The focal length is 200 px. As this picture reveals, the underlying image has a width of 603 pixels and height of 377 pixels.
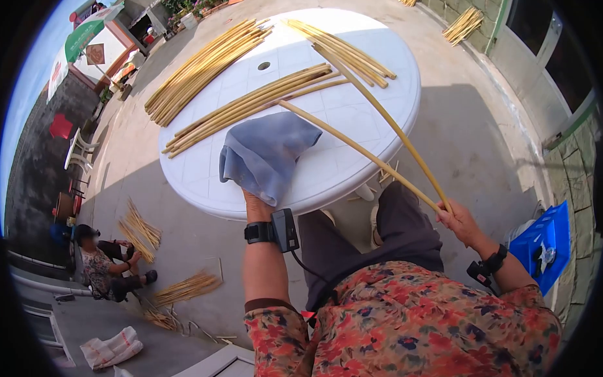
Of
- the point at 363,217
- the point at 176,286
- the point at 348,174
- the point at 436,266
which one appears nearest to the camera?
the point at 348,174

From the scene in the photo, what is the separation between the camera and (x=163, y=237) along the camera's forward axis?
1.423m

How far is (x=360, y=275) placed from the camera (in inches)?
15.89

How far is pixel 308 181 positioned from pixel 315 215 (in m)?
0.259

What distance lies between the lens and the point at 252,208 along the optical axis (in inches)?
13.98

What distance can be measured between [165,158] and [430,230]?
835mm

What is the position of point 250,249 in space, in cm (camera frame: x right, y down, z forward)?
(-8.7, 10.4, 32.4)

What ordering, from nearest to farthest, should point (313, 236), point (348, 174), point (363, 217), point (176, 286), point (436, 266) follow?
point (348, 174) → point (436, 266) → point (313, 236) → point (363, 217) → point (176, 286)

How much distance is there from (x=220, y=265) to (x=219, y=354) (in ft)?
1.950

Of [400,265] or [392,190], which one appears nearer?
[400,265]

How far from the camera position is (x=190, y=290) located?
116.1 cm

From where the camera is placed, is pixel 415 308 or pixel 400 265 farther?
pixel 400 265

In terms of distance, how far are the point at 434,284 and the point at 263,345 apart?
257mm

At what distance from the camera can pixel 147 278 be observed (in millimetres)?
1287

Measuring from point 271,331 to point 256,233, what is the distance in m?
0.165

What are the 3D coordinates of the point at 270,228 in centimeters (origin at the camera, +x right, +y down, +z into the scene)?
(-5.3, 7.0, 33.9)

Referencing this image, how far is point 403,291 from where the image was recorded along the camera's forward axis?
0.246m

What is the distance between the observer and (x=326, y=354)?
0.183 m

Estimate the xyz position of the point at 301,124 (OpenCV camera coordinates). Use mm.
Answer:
(0, -118, 354)

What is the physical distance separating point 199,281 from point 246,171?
1.247 meters

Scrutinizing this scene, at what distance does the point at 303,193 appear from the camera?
38.3 cm

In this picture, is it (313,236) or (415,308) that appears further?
(313,236)

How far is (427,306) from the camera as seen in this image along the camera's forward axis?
0.610 feet
